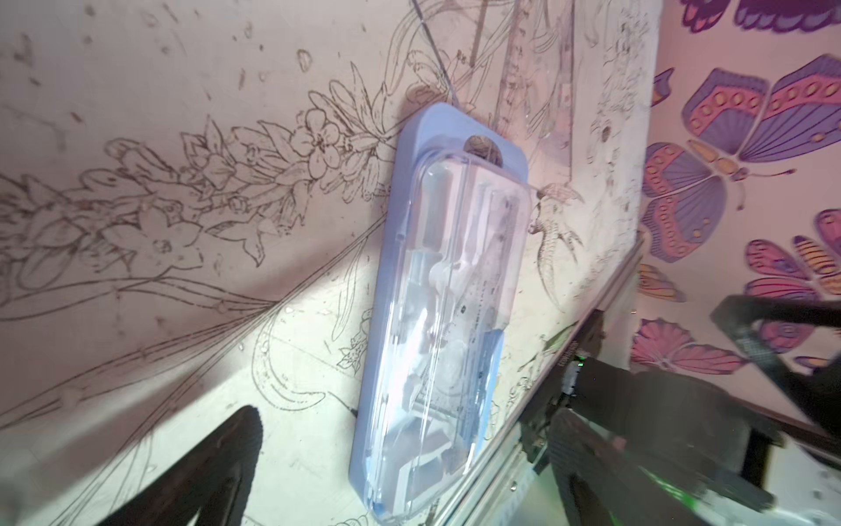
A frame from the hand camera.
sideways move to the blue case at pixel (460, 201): 2.7 cm to the right.
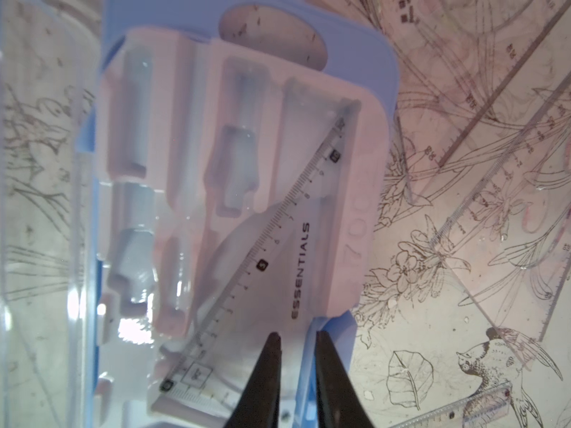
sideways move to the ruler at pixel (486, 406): 13.7 cm to the right.
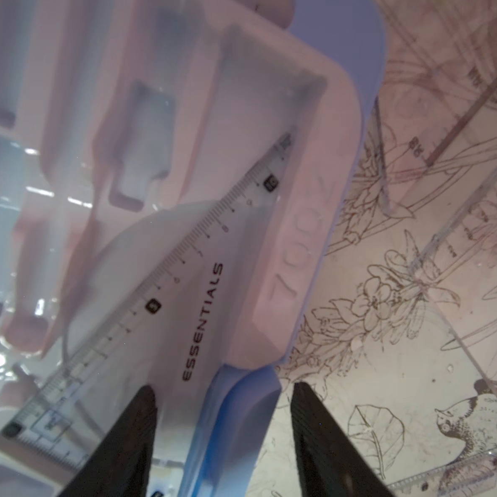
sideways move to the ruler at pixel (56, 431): 5.9 cm to the left.
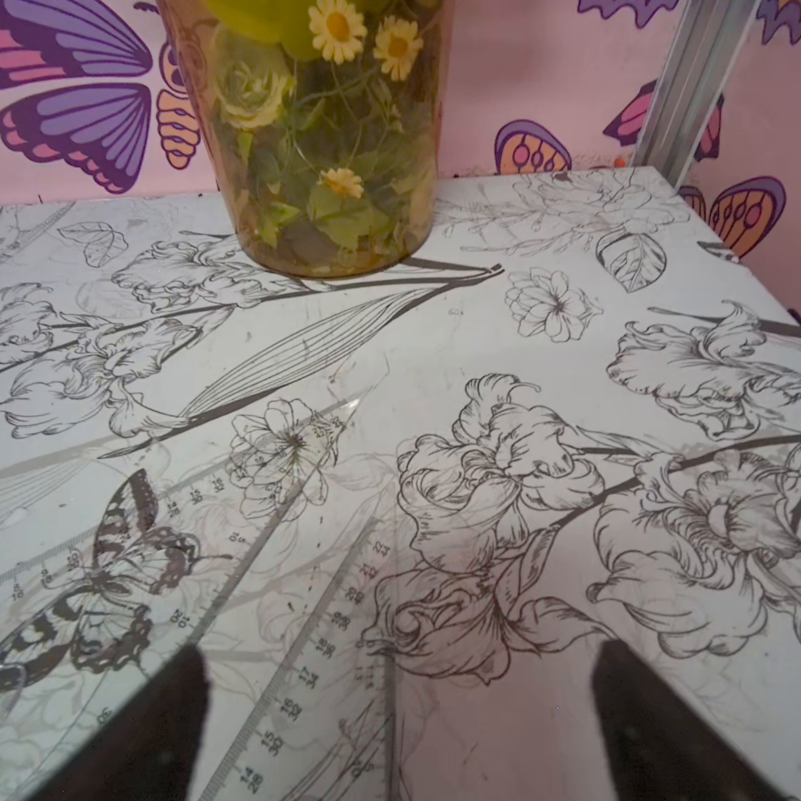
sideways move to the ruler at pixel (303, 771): 3.1 cm to the left.
